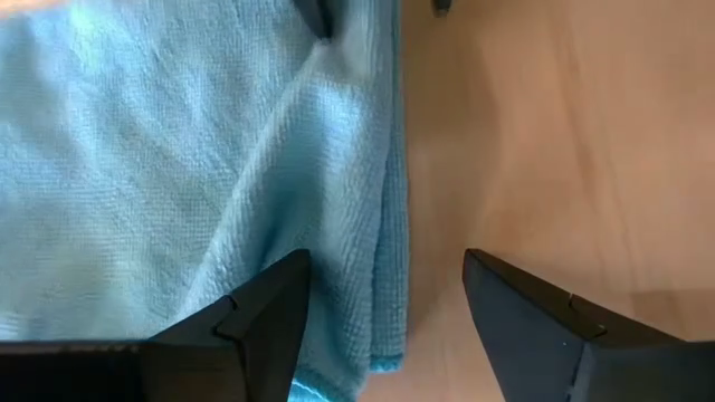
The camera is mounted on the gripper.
Which is at a greater distance from the camera, the point at x=511, y=169 or the point at x=279, y=373?
=> The point at x=511, y=169.
Which is at a greater distance from the camera, the point at x=230, y=315 or the point at x=352, y=169?
=> The point at x=352, y=169.
What's the depth of the point at x=487, y=203 in this frame?
=> Approximately 11.0 centimetres.
Say the depth of the point at x=366, y=49.
=> Approximately 11.1 centimetres.
Find the depth of the point at x=651, y=204.
=> Approximately 9.9 centimetres.
how far apart the point at x=352, y=169 and the point at x=651, y=204
=> Approximately 8.4 centimetres.
